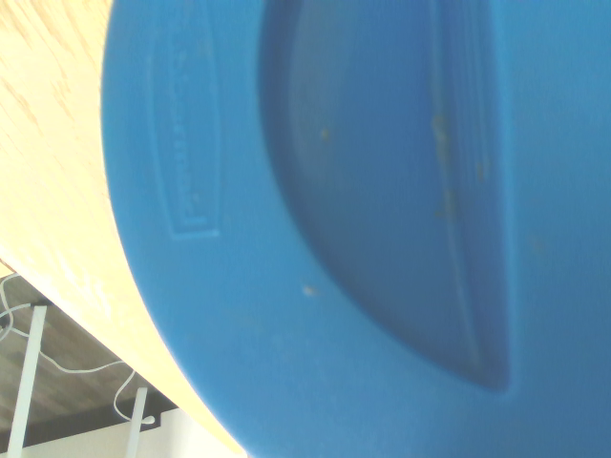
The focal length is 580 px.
Question: From the camera, how far is the point at 48,321?
(A) 1.08 m
(B) 1.85 m
Answer: B

Question: need distance the point at 60,413 to the point at 48,321
(A) 0.70 m
(B) 1.20 m
Answer: A

Question: Please identify which of the point at 101,437 and the point at 2,136 is nearest the camera.
(A) the point at 101,437
(B) the point at 2,136
Answer: B

Question: What's the depth to the point at 35,170?
(A) 0.15 m
(B) 0.59 m
(C) 0.38 m
(D) 0.24 m
Answer: C

Question: Estimate the distance between the camera and the point at 77,258.
(A) 0.44 m
(B) 0.76 m
Answer: A

